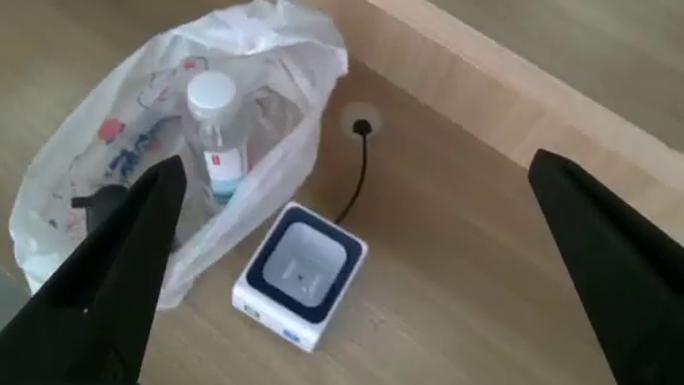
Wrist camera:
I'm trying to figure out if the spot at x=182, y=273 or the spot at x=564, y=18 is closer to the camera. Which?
the spot at x=564, y=18
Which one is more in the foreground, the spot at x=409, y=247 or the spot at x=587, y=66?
the spot at x=587, y=66
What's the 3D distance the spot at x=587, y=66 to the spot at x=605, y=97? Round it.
0.02 m
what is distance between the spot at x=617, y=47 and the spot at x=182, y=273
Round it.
0.37 m
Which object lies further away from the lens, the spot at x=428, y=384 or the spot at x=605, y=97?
the spot at x=428, y=384
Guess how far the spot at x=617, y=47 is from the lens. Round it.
0.25 m
